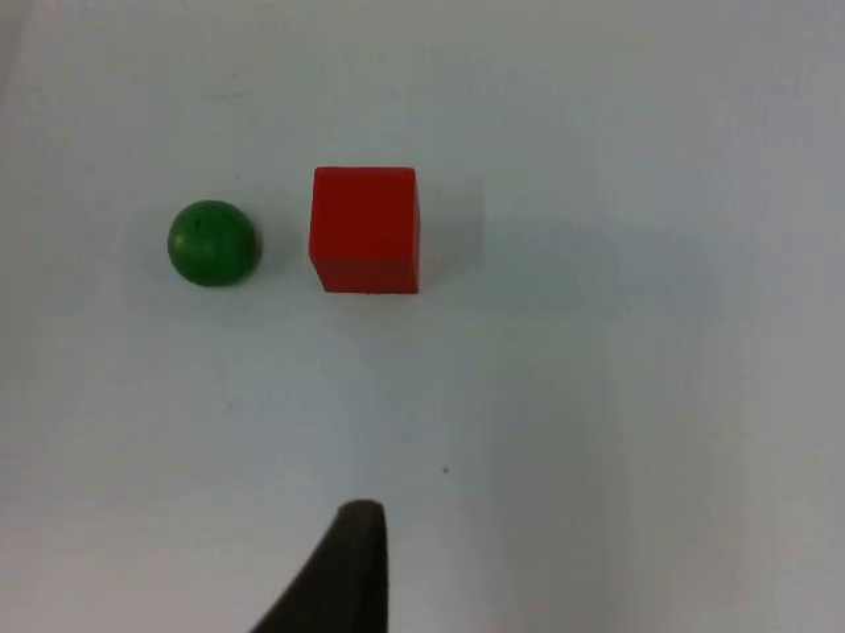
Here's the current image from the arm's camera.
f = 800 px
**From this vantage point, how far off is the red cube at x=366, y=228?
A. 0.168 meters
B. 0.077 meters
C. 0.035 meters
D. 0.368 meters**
D

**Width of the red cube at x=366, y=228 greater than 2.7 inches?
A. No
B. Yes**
A

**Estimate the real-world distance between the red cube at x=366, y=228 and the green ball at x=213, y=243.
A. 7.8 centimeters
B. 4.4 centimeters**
A

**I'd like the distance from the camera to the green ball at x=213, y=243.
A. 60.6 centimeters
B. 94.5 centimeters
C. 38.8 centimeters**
C

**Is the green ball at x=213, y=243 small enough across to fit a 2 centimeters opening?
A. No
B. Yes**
A

